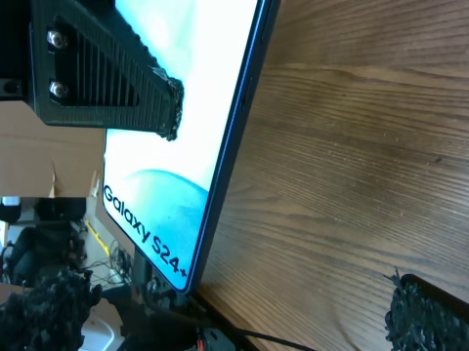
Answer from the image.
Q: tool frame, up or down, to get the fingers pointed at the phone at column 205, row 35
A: up
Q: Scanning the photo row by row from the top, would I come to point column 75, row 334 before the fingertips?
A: no
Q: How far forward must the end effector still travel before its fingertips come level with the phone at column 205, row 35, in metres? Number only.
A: 0.033
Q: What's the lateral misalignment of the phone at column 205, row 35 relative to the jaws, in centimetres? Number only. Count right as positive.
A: -1.2
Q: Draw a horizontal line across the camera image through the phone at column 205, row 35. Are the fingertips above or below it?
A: below
